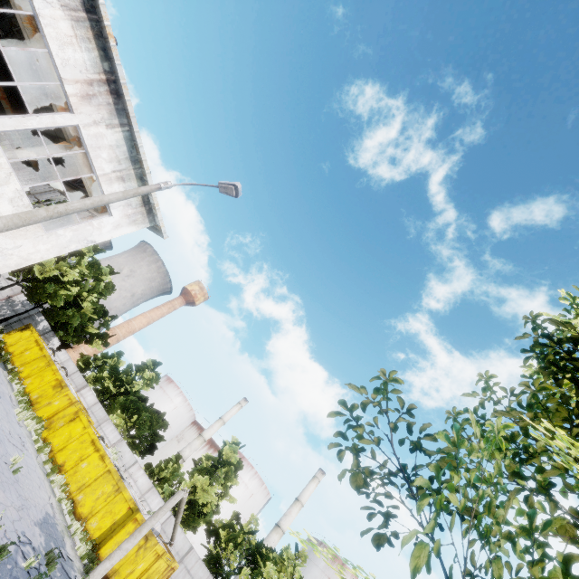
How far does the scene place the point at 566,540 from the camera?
328 centimetres

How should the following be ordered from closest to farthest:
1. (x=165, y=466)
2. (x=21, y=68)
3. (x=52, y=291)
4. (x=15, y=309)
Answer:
(x=21, y=68) < (x=52, y=291) < (x=15, y=309) < (x=165, y=466)

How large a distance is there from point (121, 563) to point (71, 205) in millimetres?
17783

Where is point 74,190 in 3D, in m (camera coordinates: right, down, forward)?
(-13.88, -6.40, 18.70)

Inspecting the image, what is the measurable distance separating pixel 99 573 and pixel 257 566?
1657 cm

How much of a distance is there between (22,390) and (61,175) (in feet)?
54.8

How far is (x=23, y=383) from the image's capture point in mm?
23500

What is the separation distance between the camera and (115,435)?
27188 millimetres

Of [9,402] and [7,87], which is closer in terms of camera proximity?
[9,402]

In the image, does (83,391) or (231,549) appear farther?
(83,391)

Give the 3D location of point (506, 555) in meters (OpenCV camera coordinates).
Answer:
(1.88, 2.31, 2.52)

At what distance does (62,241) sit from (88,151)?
153 inches

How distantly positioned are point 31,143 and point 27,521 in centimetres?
2663

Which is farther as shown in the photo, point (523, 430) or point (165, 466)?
point (165, 466)

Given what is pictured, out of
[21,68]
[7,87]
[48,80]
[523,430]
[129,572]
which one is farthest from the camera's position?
[7,87]

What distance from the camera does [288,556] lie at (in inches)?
866

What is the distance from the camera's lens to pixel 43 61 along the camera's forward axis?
11.9m

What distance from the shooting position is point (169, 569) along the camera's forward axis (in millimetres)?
17609

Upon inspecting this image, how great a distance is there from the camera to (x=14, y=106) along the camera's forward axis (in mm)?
22078

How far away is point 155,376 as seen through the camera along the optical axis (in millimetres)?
37250

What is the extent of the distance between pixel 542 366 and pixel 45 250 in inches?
651

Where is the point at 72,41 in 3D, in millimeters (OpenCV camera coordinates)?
(-7660, -8779, 10234)

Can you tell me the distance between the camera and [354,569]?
2.65 metres
